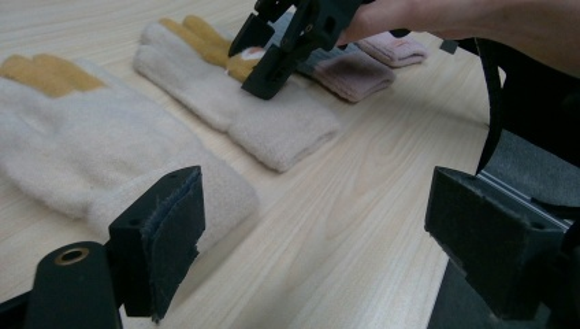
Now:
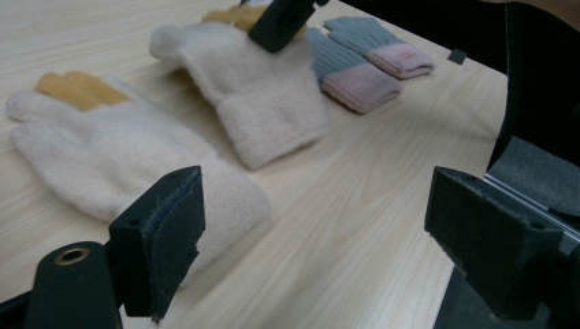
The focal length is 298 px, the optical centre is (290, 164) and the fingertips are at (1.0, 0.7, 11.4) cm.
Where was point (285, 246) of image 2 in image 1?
[274, 242]
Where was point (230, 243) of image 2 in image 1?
[215, 240]
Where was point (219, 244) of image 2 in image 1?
[203, 242]
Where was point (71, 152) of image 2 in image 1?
[38, 143]
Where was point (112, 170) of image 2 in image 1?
[84, 162]
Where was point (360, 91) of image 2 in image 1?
[352, 79]
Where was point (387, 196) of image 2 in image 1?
[380, 189]
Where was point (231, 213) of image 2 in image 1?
[216, 208]
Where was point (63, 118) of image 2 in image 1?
[29, 105]
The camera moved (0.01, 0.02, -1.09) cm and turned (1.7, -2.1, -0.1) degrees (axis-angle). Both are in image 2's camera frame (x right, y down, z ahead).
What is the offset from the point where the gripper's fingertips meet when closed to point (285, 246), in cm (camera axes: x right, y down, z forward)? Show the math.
In image 1: (274, 242)
Lens distortion: small
Without the rotation = (274, 242) rotated by (-1.7, 2.1, 0.1) degrees = (285, 251)
Disparity in y = 251 - 246 = 5 px, too small to triangulate
Depth by eye: about 17.8 cm
Right of the camera = (x - centre x) * depth / focal length = (285 - 290) * 17.8 / 298 = -0.3 cm
Down from the camera = (y - centre y) * depth / focal length = (246 - 164) * 17.8 / 298 = 4.9 cm
From the fingertips = (right, down, depth) - fingertips = (-0.3, 4.9, 17.8) - (1.0, 0.7, 11.4) = (-1.3, 4.2, 6.4) cm
Is that point where the fingertips would close? no
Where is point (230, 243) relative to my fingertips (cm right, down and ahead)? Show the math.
In image 1: (215, 240)
Lens distortion: small
Without the rotation = (215, 240) rotated by (-1.7, 2.1, 0.1) degrees = (226, 249)
Disparity in y = 249 - 243 = 6 px, too small to triangulate
Depth by eye: about 16.1 cm
Right of the camera = (x - centre x) * depth / focal length = (230 - 290) * 16.1 / 298 = -3.2 cm
Down from the camera = (y - centre y) * depth / focal length = (243 - 164) * 16.1 / 298 = 4.3 cm
From the fingertips = (right, down, depth) - fingertips = (-3.2, 4.3, 16.1) - (1.0, 0.7, 11.4) = (-4.2, 3.6, 4.7) cm
Is that point where the fingertips would close? no
